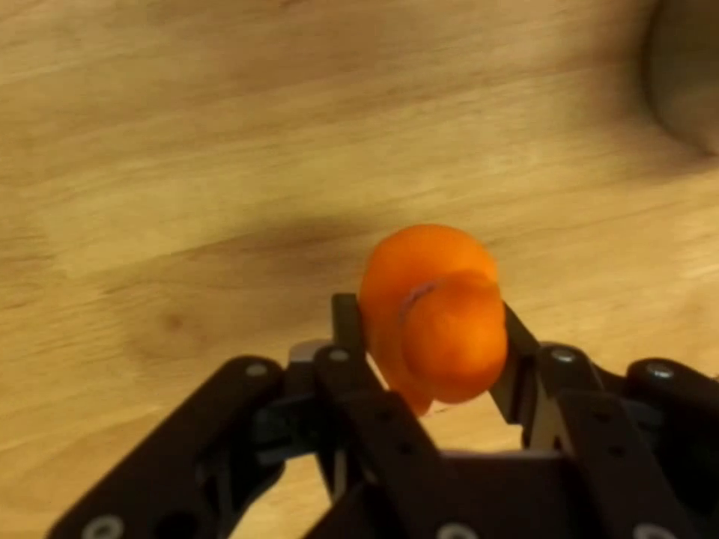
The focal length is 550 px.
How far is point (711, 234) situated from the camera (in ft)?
0.864

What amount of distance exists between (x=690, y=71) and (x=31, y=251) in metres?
0.252

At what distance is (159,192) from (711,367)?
28.6cm

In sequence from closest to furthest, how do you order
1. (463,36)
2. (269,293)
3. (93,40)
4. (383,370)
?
(383,370) → (93,40) → (463,36) → (269,293)

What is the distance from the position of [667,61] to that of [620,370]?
6.01 inches

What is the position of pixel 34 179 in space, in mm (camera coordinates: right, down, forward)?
(-125, -35, 203)

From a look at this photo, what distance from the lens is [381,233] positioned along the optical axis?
0.236m

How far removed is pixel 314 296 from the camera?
24.4 cm

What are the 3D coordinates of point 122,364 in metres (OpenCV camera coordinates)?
(-0.109, 0.044, 0.244)

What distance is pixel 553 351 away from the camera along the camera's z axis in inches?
5.15

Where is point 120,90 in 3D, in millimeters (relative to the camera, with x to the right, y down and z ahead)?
(-88, -66, 195)

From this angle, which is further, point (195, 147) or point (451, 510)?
point (195, 147)

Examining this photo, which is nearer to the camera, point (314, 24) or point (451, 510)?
point (451, 510)

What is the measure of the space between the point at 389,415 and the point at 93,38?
17.1 cm

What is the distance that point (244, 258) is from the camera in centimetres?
23.1

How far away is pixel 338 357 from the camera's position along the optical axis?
12.5cm

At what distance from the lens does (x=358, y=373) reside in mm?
119

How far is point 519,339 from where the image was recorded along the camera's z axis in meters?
0.140

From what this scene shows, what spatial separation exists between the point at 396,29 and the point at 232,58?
0.061 m

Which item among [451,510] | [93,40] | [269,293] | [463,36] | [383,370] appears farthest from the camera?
[269,293]

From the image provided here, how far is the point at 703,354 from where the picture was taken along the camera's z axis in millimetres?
295

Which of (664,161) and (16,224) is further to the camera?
(664,161)

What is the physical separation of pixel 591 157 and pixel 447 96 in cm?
6.8
